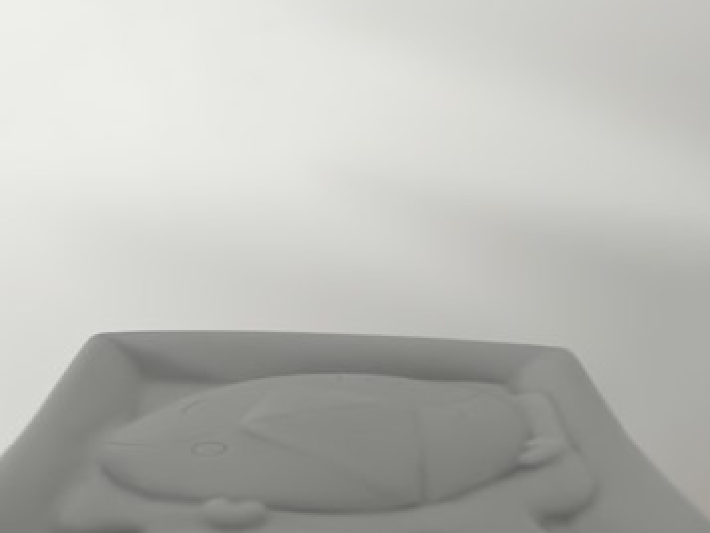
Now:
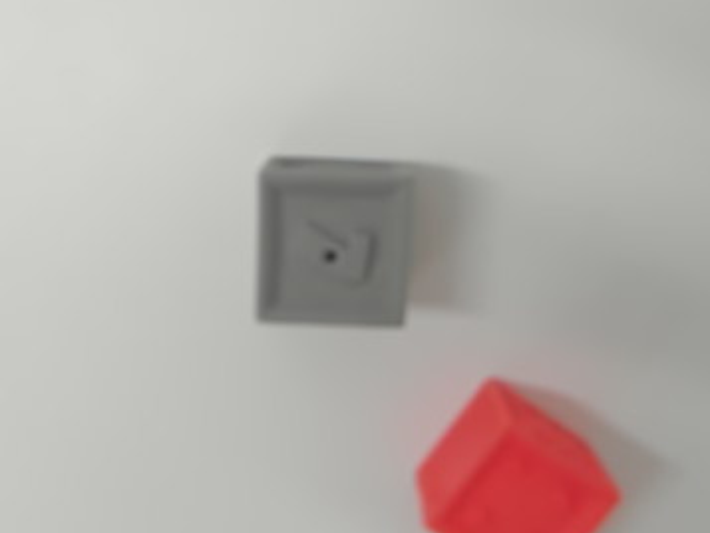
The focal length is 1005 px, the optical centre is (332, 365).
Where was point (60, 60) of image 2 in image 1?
out of view
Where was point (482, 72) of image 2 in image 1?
[586, 53]
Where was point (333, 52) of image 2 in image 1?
[324, 22]
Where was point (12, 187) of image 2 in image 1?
out of view
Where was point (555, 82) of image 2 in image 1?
out of view
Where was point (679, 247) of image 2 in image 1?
out of view
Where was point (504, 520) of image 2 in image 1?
out of view
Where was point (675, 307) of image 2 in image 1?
out of view
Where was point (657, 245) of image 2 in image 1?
out of view
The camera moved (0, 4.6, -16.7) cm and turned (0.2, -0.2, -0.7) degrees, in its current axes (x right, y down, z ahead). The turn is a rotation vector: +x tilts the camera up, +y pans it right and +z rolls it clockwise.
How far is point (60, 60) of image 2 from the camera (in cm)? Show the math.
Match in image 1: out of view, so can't triangulate
Depth by eye ≈ 39.2 cm
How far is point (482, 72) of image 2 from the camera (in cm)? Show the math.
Match in image 1: (586, 53)
Lens distortion: small
With the camera's turn undone = (586, 53) rotated by (-0.2, 0.2, 0.7) degrees = (593, 60)
Shift in x = 593 − 482 = 111 px
Pixels from centre = 593 − 332 = 261 px
Depth = (focal length × move right − pixels from centre × move ahead) / shift = (1005 × 0 − 261 × (-16.7)) / 111 = (0 − (-4358.7)) / 111 = 4358.7 / 111 = 39.3 cm
